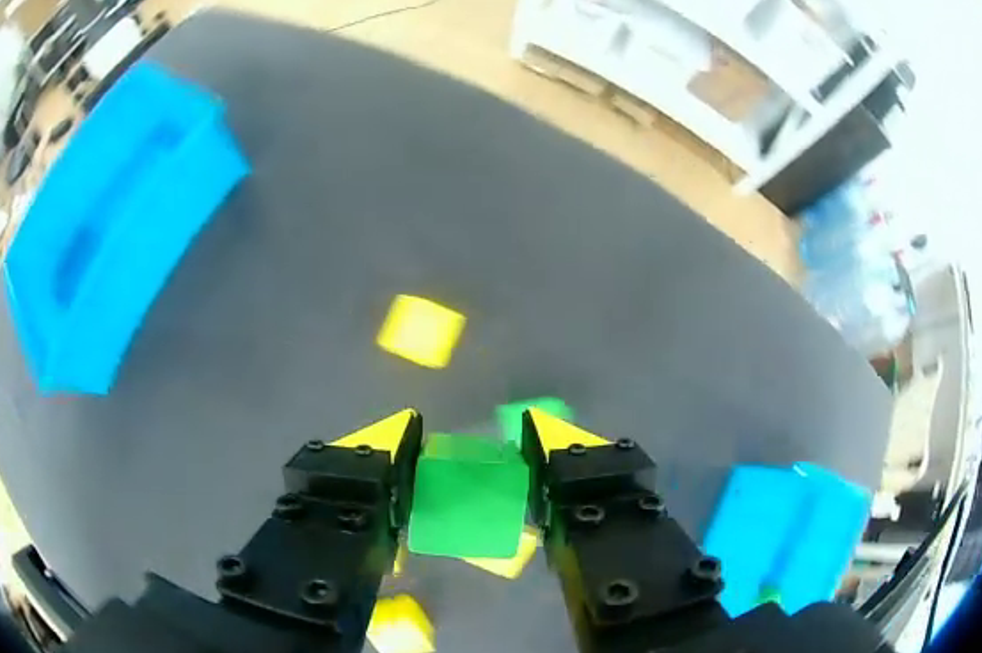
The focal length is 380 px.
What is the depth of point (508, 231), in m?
0.246
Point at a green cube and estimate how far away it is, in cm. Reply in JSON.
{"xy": [469, 487], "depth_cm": 9.1}
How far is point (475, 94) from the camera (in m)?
0.283
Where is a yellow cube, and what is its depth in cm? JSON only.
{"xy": [423, 327], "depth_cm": 19.2}
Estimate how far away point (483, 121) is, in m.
0.275
